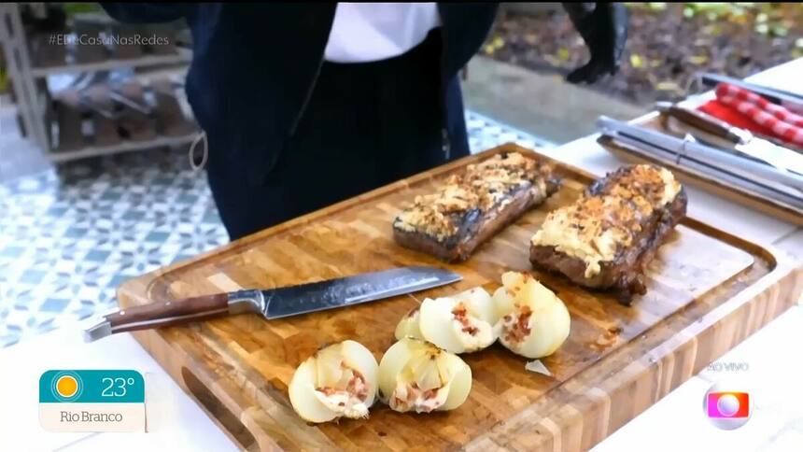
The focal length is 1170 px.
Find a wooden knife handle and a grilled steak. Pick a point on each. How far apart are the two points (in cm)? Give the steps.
Wooden knife handle: pixel (168, 313), depth ≈ 102.2 cm
Grilled steak: pixel (473, 206), depth ≈ 117.7 cm
Offset in the image plane ≈ 29.2 cm
Depth offset = 117.7 − 102.2 = 15.5 cm
Total distance = √(offset in the image plane² + depth offset²) = √(29.2² + 15.5²) = 33.1 cm
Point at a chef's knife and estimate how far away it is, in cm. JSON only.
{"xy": [274, 300], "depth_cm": 105.5}
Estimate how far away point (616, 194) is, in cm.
117.7
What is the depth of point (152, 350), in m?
1.047
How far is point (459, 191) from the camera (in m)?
1.207
